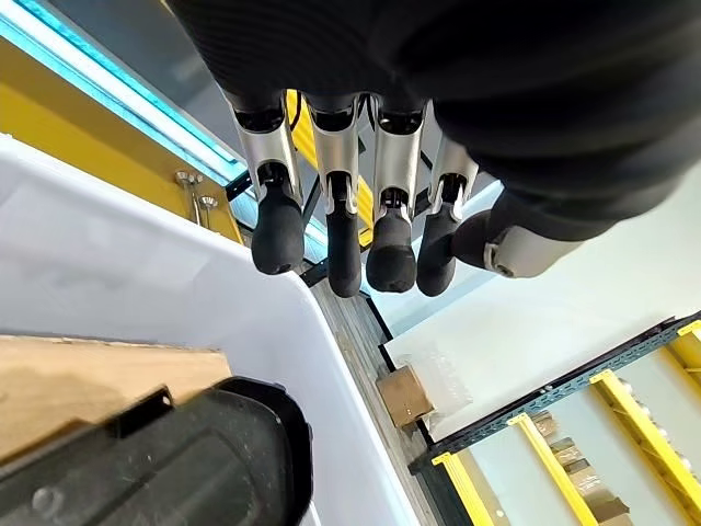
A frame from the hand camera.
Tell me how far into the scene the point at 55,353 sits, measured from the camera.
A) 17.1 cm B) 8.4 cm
A) 17.1 cm
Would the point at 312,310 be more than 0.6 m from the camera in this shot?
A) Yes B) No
B) No
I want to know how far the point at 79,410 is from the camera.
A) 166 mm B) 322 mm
A) 166 mm
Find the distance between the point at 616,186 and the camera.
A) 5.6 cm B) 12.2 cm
A) 5.6 cm
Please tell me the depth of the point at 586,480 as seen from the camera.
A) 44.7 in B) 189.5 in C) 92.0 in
A) 44.7 in
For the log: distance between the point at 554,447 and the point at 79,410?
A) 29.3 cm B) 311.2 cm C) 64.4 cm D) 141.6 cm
D) 141.6 cm
